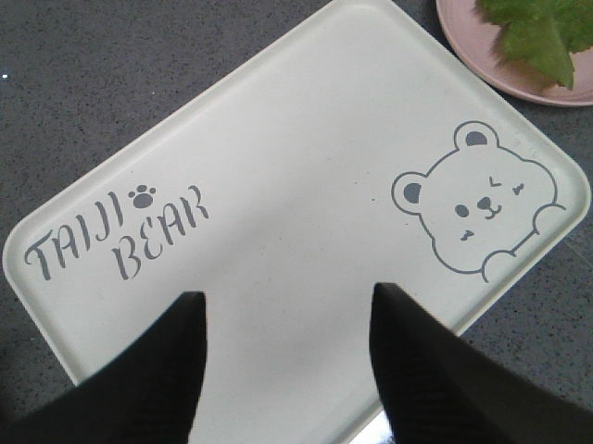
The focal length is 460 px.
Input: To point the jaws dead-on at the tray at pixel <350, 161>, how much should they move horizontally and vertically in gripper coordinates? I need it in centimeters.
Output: Right: 5.6 cm; down: 3.1 cm.
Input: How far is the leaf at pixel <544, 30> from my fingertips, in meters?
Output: 0.372 m.
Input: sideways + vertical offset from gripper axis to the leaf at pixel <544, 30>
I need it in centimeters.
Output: Right: 21.6 cm; up: 6.5 cm.
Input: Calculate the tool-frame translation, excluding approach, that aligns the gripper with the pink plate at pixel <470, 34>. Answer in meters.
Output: Right: 0.162 m; up: 0.061 m.
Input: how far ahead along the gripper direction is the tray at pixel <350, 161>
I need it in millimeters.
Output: 249 mm.
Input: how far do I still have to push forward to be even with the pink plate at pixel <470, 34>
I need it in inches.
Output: 12.3 in.
